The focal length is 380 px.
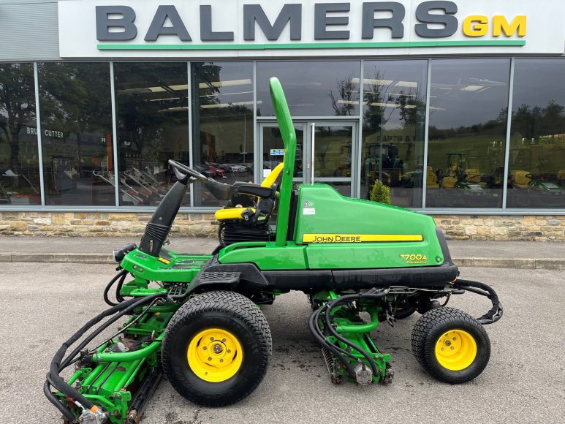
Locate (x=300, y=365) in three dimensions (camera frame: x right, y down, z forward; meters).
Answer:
(0.16, 1.33, 3.31)

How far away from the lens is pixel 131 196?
333 inches

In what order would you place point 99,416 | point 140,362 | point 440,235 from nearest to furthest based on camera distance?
1. point 99,416
2. point 140,362
3. point 440,235

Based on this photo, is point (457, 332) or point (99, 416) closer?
point (99, 416)

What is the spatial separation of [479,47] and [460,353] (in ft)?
22.3

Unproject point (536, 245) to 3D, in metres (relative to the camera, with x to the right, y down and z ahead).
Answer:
(5.05, 0.68, 7.61)

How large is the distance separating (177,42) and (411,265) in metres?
6.89

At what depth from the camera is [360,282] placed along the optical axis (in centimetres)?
308

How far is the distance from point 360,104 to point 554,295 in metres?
4.91

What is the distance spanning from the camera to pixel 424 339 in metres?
2.96

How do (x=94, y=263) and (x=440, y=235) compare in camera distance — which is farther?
(x=94, y=263)

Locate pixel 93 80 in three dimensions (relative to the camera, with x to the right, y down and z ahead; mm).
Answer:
(-4055, -2837, 8227)

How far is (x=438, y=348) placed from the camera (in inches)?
119

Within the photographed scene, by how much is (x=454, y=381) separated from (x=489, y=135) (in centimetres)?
670

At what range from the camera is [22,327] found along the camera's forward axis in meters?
4.05

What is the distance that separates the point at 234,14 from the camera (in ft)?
25.2

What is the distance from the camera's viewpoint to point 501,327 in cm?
416

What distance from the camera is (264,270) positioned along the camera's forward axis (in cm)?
311

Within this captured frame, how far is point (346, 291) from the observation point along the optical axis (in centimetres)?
326

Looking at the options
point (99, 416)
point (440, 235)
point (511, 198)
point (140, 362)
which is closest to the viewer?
point (99, 416)

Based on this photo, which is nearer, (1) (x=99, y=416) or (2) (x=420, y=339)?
(1) (x=99, y=416)

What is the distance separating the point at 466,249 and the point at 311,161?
3.52 metres

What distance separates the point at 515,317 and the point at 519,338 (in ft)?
2.09
